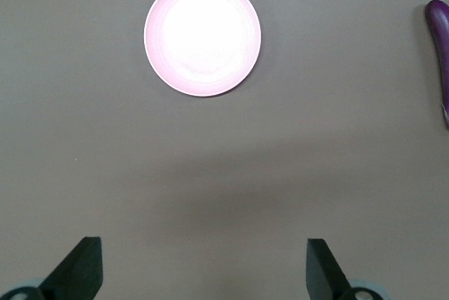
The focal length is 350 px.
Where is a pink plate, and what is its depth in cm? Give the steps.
Location: (201, 25)
Endpoints: (144, 36), (260, 36)
Size in pixels = 260 - 144 = 116 px
True size ≈ 19.8 cm
Depth = focal length · true size / size in pixels = 350 · 19.8 / 116 = 59.7 cm
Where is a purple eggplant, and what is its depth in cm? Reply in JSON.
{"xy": [444, 25], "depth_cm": 55.4}
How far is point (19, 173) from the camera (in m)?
0.650
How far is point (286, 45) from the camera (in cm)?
60.3
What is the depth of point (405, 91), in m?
0.607
